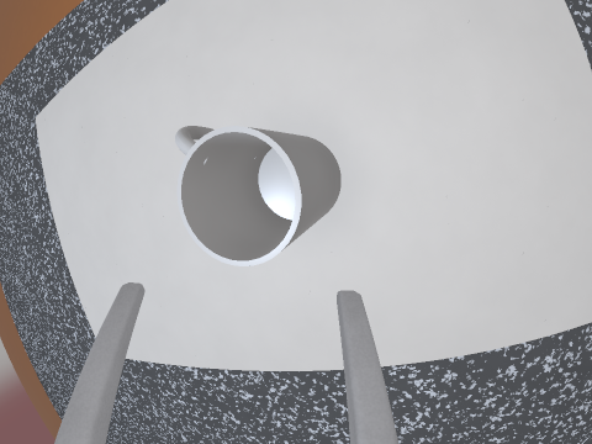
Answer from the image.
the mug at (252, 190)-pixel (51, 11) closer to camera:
the mug at (252, 190)
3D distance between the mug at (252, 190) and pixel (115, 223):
202 mm
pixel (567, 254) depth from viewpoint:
190 mm
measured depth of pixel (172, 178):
290 mm
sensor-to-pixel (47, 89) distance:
339 mm
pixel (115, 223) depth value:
332 mm
